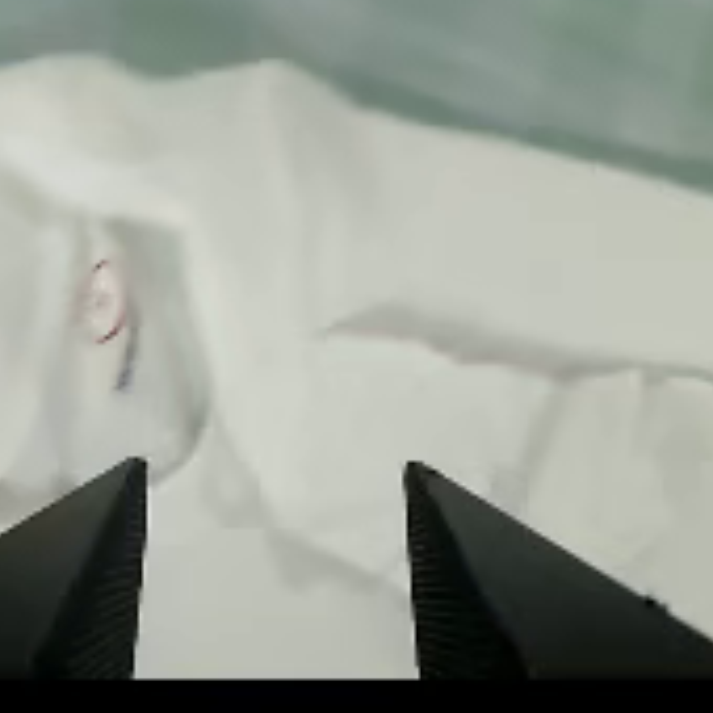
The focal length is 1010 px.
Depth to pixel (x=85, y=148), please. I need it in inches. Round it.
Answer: 11
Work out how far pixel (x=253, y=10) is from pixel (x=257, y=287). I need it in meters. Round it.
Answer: 0.08
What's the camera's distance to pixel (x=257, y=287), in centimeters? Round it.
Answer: 31
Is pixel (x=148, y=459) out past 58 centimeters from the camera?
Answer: Nope
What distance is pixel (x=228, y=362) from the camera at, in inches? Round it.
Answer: 12
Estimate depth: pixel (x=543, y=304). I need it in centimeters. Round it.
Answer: 39
